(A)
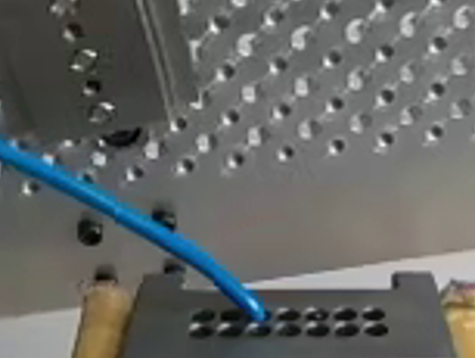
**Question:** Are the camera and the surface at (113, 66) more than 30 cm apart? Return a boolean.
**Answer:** False

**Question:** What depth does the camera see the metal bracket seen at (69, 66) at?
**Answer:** About 20.7 cm.

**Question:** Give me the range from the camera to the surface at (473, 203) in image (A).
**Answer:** About 39.1 cm.

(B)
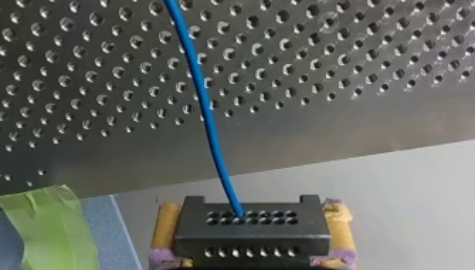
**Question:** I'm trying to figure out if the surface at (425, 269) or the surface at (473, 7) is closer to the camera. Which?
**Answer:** The surface at (473, 7).

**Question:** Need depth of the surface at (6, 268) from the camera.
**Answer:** About 45.7 cm.

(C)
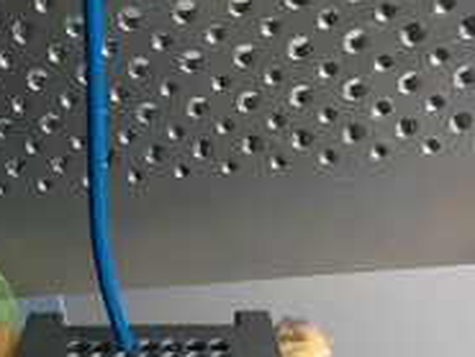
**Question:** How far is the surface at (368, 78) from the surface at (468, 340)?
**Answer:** About 16.9 cm.

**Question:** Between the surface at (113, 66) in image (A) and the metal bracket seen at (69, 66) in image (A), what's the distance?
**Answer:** About 0.9 cm.

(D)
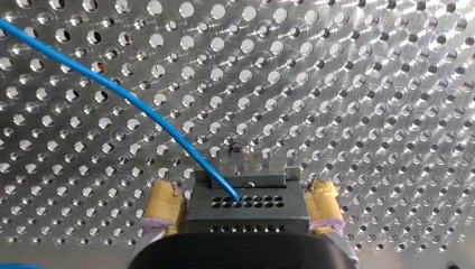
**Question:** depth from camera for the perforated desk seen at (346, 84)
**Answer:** About 25.0 cm.

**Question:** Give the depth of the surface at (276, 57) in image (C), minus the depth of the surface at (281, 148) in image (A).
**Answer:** -6.7 cm.

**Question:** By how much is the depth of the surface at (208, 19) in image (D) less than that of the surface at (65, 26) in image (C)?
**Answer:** 5.5 cm.

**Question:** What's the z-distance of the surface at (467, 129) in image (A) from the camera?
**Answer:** About 37.2 cm.

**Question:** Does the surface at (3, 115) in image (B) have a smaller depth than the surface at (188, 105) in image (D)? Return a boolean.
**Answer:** False

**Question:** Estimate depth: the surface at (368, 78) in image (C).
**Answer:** About 30.4 cm.

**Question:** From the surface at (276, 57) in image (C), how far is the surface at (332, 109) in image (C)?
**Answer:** About 3.2 cm.

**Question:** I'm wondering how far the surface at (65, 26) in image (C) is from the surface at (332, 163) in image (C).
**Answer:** About 12.1 cm.

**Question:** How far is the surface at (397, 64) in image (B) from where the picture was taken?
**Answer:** About 30.9 cm.

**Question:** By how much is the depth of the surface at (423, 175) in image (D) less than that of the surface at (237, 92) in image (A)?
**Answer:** 6.4 cm.

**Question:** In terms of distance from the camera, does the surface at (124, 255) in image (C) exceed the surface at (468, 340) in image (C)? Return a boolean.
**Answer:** False

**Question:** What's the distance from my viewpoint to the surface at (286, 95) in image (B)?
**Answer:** About 32.6 cm.

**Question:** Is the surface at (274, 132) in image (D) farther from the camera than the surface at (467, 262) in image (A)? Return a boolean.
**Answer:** False

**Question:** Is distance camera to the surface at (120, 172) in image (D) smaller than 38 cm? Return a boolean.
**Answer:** True

